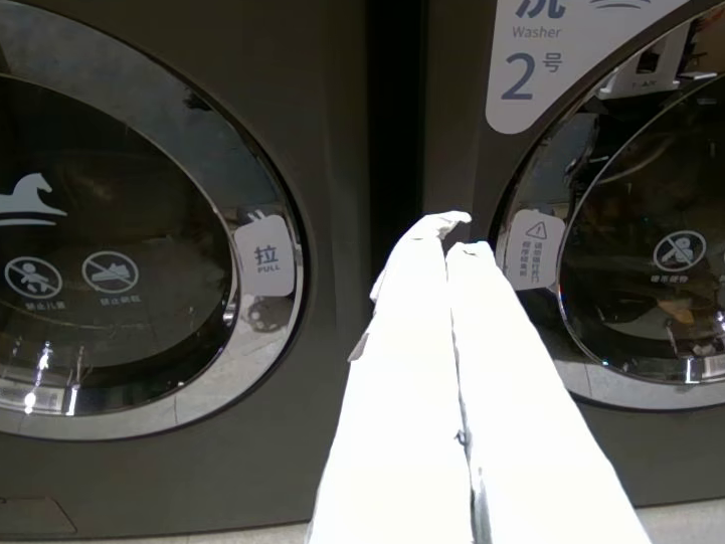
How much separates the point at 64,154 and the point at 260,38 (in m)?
0.213

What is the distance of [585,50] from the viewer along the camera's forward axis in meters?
0.524

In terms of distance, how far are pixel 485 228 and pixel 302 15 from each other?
0.267 meters

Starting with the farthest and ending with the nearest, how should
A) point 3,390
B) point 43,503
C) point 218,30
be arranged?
point 43,503
point 3,390
point 218,30

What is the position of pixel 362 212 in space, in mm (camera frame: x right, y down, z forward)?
(-4, -61, 681)

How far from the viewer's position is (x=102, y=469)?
3.054 feet

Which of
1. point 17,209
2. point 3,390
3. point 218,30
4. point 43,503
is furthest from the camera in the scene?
point 43,503

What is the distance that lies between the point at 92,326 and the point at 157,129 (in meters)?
0.277

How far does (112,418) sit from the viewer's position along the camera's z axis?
822mm

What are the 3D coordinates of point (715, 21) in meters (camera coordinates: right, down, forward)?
(0.274, -0.196, 0.510)

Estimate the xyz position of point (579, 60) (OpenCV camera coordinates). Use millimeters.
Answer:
(173, -170, 531)

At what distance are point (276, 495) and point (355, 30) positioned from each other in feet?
2.396

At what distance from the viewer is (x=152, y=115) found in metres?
0.560

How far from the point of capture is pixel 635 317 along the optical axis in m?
0.758

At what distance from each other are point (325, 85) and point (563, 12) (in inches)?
7.80

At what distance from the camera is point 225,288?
712 mm

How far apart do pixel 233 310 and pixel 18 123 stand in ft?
0.912

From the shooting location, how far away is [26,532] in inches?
41.59

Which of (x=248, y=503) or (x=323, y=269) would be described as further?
(x=248, y=503)

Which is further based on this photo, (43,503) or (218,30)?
(43,503)

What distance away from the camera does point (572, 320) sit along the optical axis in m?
0.741

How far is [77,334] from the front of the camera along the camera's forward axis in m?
0.742
